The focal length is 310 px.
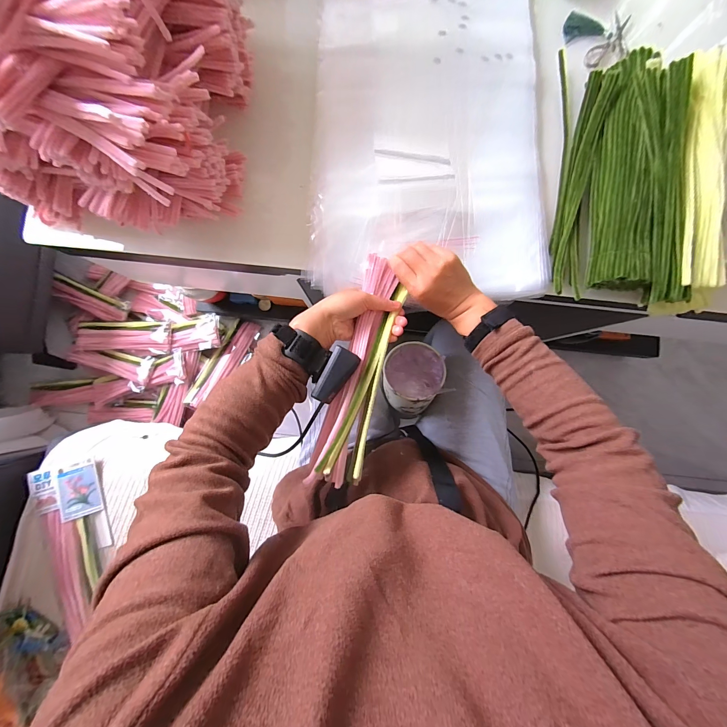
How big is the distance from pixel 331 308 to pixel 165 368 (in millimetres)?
755

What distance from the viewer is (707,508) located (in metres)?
0.634

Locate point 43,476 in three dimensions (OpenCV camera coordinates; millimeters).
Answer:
(-589, 209, 563)

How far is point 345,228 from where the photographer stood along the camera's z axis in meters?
0.430

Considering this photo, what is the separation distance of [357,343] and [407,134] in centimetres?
31.4

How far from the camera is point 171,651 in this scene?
0.168 meters

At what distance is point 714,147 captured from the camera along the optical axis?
1.282 feet

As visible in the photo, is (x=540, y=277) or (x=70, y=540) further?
(x=70, y=540)

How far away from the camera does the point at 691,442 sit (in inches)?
39.81

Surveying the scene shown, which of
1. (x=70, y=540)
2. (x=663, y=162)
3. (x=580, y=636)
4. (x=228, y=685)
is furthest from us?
(x=70, y=540)

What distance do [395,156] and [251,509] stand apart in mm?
653

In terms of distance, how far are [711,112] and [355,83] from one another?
1.530 ft

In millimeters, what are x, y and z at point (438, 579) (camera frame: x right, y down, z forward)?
(62, 179, 253)

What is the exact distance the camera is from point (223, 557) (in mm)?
231

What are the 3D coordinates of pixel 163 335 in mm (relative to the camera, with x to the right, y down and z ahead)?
(-585, -82, 895)

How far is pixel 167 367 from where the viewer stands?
0.891m

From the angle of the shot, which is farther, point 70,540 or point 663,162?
point 70,540

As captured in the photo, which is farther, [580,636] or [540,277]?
[540,277]

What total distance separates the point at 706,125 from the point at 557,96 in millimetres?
187

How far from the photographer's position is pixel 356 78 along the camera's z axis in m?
0.436

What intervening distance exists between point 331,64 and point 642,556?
2.150ft

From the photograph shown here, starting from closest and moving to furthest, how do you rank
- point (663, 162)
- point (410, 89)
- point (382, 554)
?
point (382, 554) < point (663, 162) < point (410, 89)

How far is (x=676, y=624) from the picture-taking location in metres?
0.193
